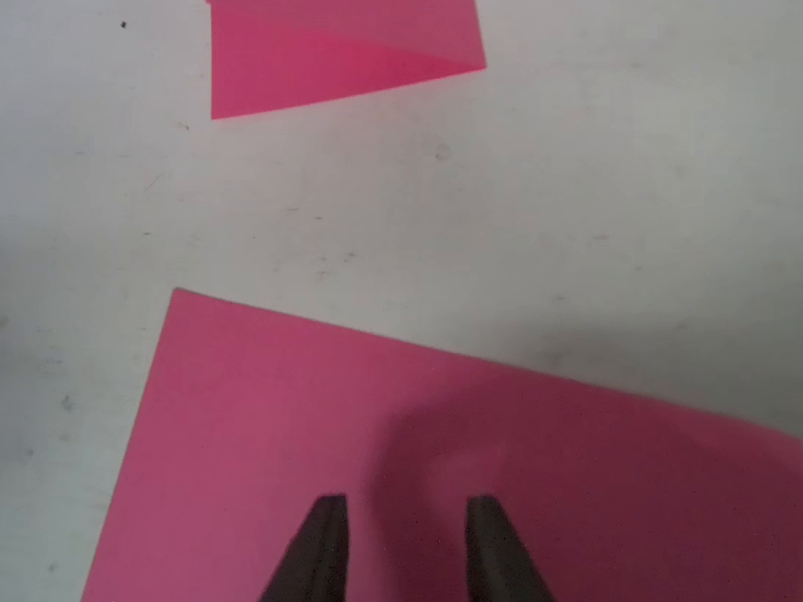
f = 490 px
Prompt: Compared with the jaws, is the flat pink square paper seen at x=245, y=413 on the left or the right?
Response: Left

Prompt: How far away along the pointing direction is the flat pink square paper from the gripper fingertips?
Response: 2.7 centimeters

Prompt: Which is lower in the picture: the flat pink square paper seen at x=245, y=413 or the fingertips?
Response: The fingertips

